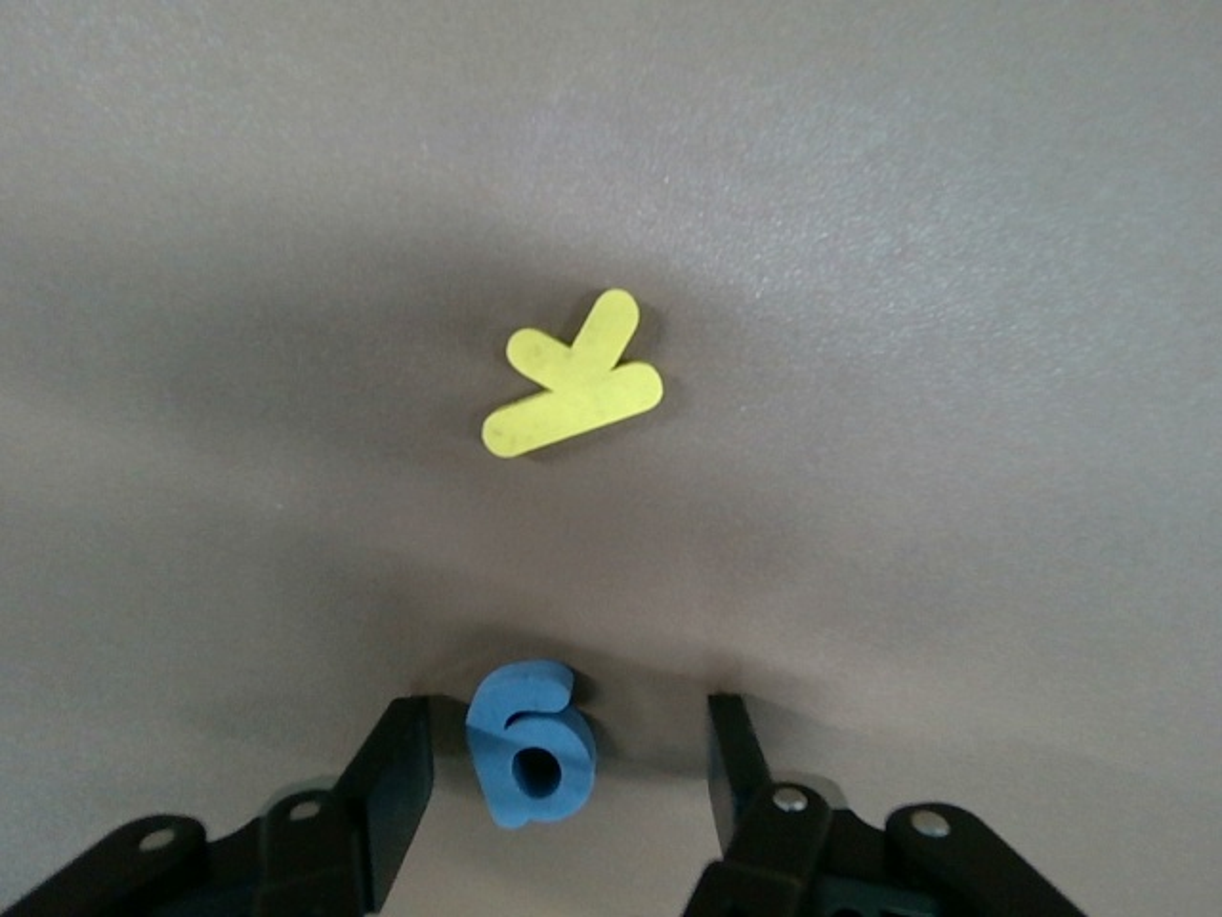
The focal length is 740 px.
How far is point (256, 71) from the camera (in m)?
0.129
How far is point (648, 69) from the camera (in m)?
0.128
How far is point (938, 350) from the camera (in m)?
0.136
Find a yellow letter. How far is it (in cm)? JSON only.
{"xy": [573, 375], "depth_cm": 13.1}
